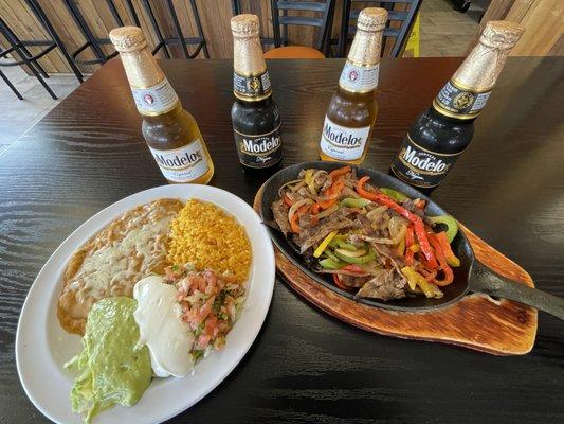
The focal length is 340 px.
true distance the beer bottle located at <455, 110> to the sliced green bell pepper located at <358, 259> - 0.192 meters
depth to the sliced red bell pepper located at <404, 214> - 0.388 meters
the sliced green bell pepper located at <358, 259> camera depth - 0.368 meters
est. distance the sliced red bell pepper located at <404, 214> to the light golden beer located at <162, 112> - 0.300 meters
distance camera to the light golden beer located at <162, 112> - 0.381 meters
the surface at <350, 337> distance from lens - 0.348 meters
depth at the beer bottle located at <455, 110> - 0.363 meters
the gold foil neck wrap located at <488, 56> range from camera - 0.330 meters
